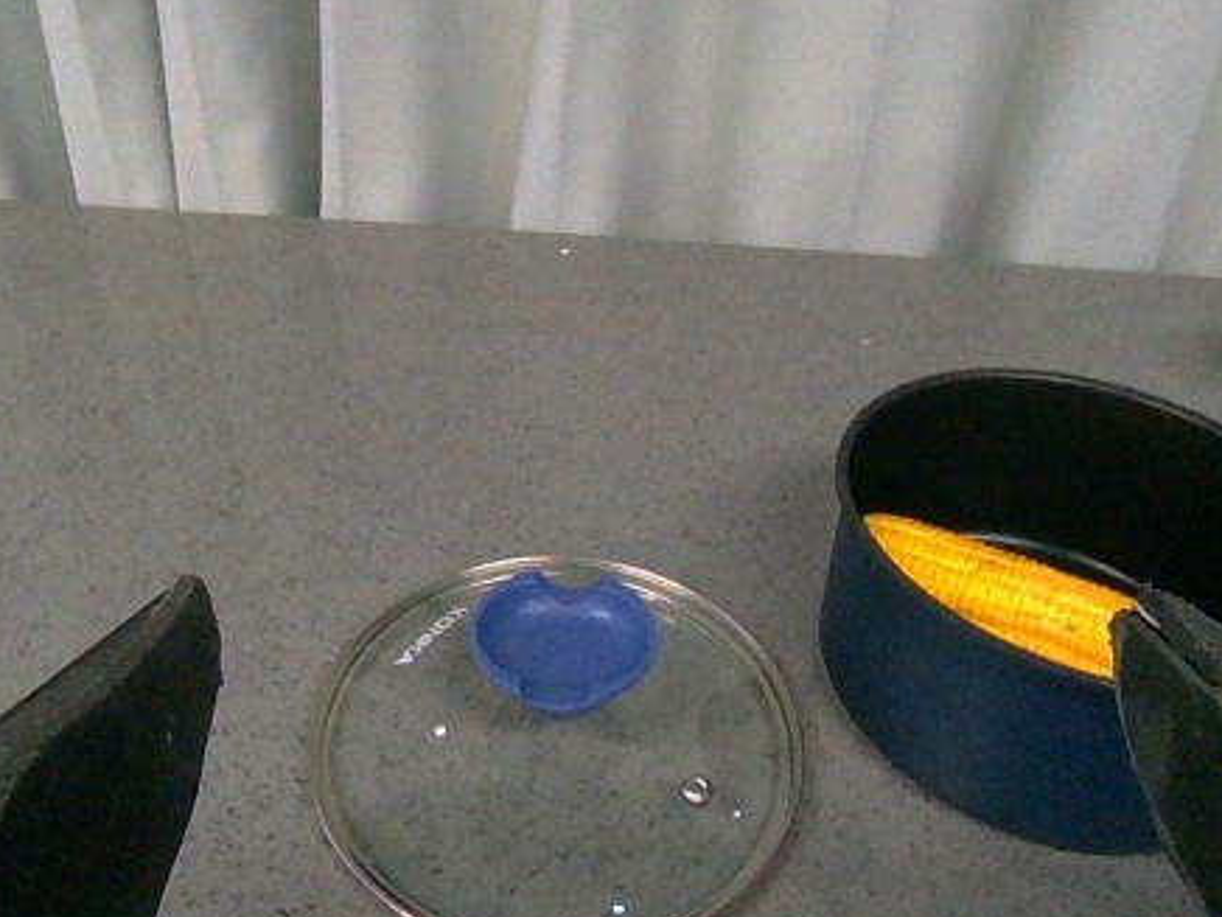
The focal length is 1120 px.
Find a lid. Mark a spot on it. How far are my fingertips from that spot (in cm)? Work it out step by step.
Where the fingertips would meet: at (650, 626), depth ≈ 10.2 cm
Lid: at (559, 752), depth ≈ 38.5 cm
Forward = object depth - fingertip depth = 38.5 - 10.2 = 28.3 cm
Right of the fingertips ≈ -0.7 cm
Down from the fingertips ≈ 10.4 cm
Straight-line distance = √(forward² + right² + down²) = √(28.3² + (-0.7)² + 10.4²) = 30.2 cm
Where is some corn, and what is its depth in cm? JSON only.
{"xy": [1018, 598], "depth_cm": 36.6}
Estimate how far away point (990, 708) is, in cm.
33.7
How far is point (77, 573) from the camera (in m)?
0.462
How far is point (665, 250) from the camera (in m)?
0.739
